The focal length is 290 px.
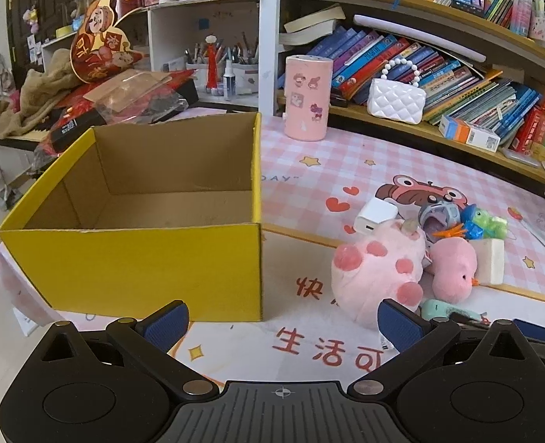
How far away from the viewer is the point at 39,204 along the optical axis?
0.23m

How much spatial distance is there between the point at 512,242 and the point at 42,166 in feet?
3.25

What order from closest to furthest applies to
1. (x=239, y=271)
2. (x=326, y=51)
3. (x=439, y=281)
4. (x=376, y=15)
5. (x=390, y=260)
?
(x=239, y=271)
(x=390, y=260)
(x=439, y=281)
(x=376, y=15)
(x=326, y=51)

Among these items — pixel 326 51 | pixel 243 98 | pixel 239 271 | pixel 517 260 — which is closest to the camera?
pixel 239 271

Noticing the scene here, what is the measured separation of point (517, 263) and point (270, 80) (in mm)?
616

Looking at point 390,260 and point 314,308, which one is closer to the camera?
point 390,260

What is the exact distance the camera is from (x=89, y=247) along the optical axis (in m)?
0.19

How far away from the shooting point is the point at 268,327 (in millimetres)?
257

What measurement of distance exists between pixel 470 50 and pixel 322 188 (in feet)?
1.61

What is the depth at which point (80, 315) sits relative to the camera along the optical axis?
0.25m

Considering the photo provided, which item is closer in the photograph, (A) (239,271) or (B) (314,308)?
(A) (239,271)

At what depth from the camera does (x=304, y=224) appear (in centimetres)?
37.0

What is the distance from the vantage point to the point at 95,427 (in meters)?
0.04

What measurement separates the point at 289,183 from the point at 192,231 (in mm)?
281

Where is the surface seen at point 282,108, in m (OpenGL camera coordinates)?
(0.023, 0.279, -0.685)

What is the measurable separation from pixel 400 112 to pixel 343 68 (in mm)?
175

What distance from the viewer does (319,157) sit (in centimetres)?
51.4

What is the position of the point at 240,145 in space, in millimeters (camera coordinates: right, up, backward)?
(-42, 99, -371)

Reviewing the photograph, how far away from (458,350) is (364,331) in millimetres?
186

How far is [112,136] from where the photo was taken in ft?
1.14

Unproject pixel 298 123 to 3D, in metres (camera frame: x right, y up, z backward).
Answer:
(0.050, 0.190, -0.543)

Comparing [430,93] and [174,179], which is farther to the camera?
[430,93]

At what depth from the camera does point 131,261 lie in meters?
0.20
